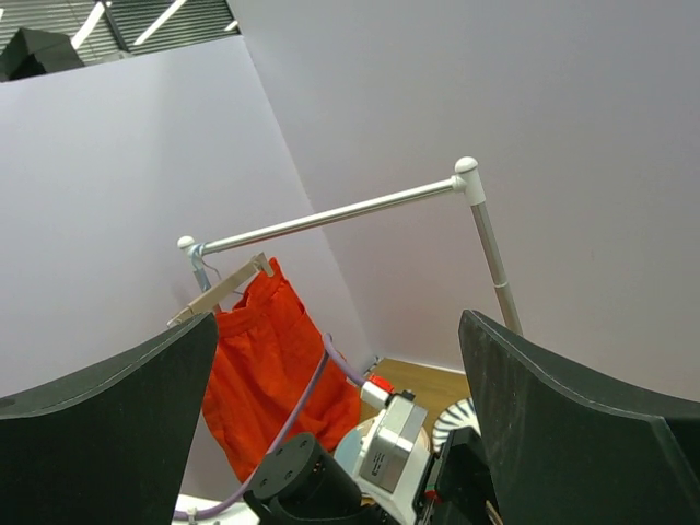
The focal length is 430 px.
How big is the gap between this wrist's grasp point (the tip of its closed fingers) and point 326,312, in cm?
104.9

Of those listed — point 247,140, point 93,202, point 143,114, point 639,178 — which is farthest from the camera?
point 247,140

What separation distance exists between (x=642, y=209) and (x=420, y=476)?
0.596 meters

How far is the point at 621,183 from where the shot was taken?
657 millimetres

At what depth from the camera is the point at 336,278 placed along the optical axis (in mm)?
1214

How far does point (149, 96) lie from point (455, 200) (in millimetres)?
660

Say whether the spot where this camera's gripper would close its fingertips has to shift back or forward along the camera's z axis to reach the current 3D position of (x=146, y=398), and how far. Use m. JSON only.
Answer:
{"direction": "back", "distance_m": 0.049}

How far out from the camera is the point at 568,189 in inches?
28.12

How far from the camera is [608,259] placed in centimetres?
72.4

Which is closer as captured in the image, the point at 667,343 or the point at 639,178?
the point at 639,178

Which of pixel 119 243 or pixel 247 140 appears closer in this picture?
pixel 119 243

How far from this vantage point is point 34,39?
1928 mm

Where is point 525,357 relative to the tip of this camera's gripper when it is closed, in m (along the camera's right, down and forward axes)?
(0.046, 0.002, -0.051)

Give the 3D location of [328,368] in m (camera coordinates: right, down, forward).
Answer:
(-0.057, 0.244, 1.016)

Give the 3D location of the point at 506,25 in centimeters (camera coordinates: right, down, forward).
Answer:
(23.7, -36.8, 65.5)

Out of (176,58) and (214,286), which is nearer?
(214,286)

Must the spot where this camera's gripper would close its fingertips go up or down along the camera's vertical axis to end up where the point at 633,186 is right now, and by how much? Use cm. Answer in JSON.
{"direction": "up", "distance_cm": 13.9}

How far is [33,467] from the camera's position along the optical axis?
2.57 inches

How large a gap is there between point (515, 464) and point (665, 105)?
2.187 feet

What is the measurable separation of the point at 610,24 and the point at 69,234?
36.29 inches

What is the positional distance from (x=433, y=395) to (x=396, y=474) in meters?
0.820

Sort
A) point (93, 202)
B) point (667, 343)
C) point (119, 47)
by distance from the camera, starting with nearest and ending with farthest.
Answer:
point (667, 343) → point (93, 202) → point (119, 47)

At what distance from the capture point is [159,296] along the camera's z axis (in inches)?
34.48

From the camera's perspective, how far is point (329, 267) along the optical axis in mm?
1198

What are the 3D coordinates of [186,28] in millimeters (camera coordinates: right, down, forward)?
(-1213, -1718, 3096)

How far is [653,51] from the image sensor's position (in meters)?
0.557

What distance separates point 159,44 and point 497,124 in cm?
303.8
